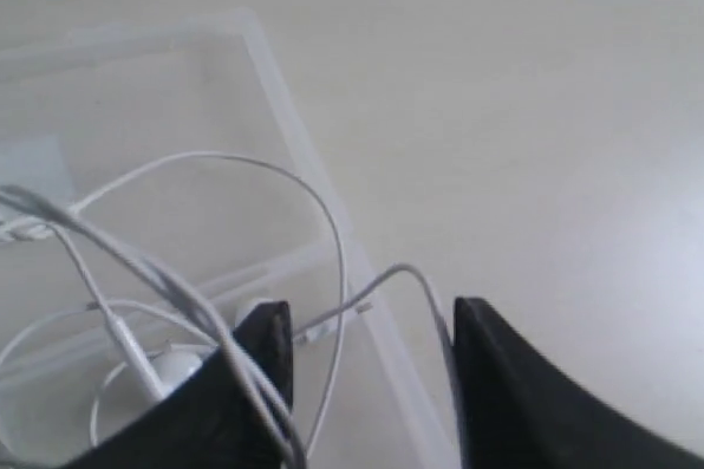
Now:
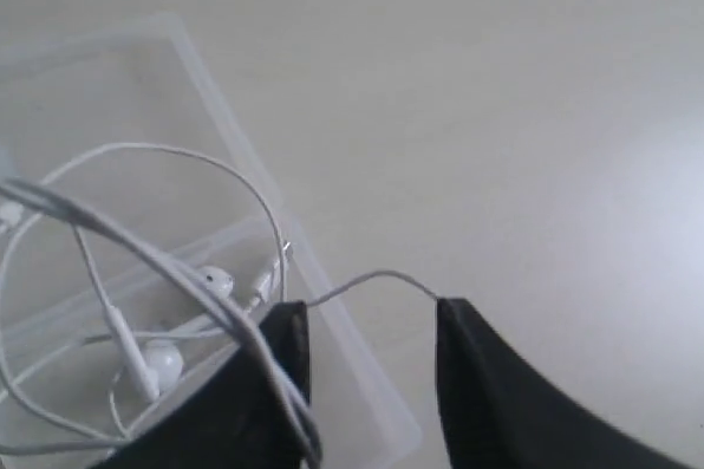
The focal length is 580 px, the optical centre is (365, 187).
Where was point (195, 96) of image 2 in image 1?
[266, 103]
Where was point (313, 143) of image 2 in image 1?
[387, 164]
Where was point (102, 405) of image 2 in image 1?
hidden
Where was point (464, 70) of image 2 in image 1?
[551, 93]
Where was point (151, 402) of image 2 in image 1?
hidden
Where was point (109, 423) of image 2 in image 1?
hidden
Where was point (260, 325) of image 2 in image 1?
on the gripper
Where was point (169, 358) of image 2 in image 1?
hidden
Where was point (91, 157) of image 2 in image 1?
[152, 165]
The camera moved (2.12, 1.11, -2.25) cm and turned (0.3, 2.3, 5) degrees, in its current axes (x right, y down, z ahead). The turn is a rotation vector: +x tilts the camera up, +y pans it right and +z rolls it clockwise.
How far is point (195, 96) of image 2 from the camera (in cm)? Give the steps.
In image 1: (266, 103)
Lens distortion: small
Without the rotation = (266, 103) rotated by (-0.3, -2.3, -5) degrees = (235, 115)
Parallax in x = 235 − 195 = 40 px
Pixels from centre = 235 − 365 = -130 px
Depth = (focal length × move right − pixels from centre × move ahead) ÷ parallax = (580 × 2.12 − (-130) × (-2.25)) ÷ 40 = (1229.6 − 292.5) ÷ 40 = 937.1 ÷ 40 = 23.4 cm
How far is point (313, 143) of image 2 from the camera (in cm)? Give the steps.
In image 1: (387, 164)
Lens distortion: small
Without the rotation = (387, 164) rotated by (-0.3, -2.3, -5) degrees = (362, 166)
Parallax in x = 362 − 313 = 49 px
Pixels from centre = 362 − 365 = -3 px
Depth = (focal length × move right − pixels from centre × move ahead) ÷ parallax = (580 × 2.12 − (-3) × (-2.25)) ÷ 49 = (1229.6 − 6.75) ÷ 49 = 1222.85 ÷ 49 = 25.0 cm
